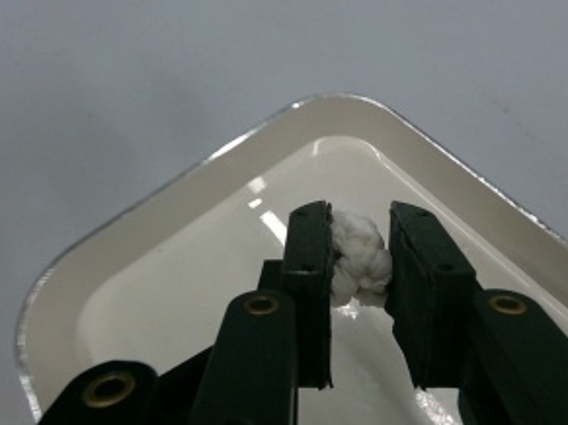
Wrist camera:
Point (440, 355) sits 0.073 m from the camera.
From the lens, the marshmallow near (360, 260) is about 0.090 m away.
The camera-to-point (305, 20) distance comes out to 0.229 m.
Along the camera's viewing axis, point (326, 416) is 0.124 m out.
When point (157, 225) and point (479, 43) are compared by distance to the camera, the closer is point (157, 225).
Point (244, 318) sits 0.068 m from the camera.
